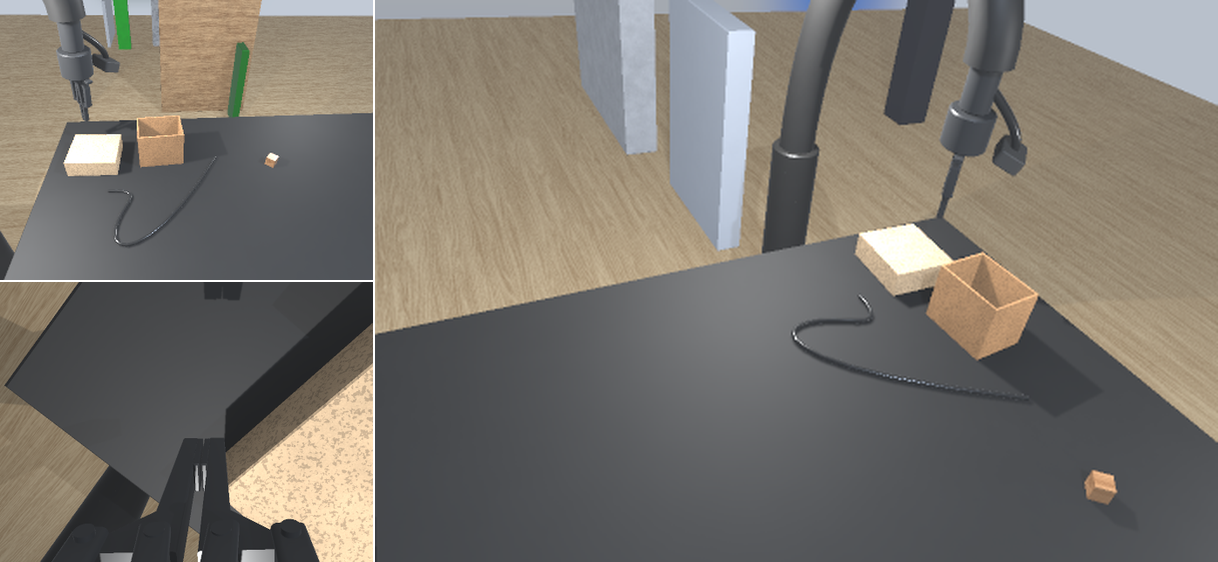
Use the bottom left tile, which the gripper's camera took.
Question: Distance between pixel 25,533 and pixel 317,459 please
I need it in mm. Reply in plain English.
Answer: The distance separating pixel 25,533 and pixel 317,459 is roughly 1539 millimetres.

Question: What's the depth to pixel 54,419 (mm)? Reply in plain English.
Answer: In this image, the depth of pixel 54,419 is roughly 209 millimetres.

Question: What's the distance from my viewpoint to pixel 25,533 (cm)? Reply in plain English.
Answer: Pixel 25,533 lies at roughly 148.3 centimetres from the camera.

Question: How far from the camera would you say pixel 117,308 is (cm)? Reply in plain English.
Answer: Looking through the camera, pixel 117,308 is about 17.7 centimetres away.

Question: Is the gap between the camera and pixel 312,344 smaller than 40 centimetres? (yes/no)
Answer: yes

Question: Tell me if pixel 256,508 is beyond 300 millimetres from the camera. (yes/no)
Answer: no

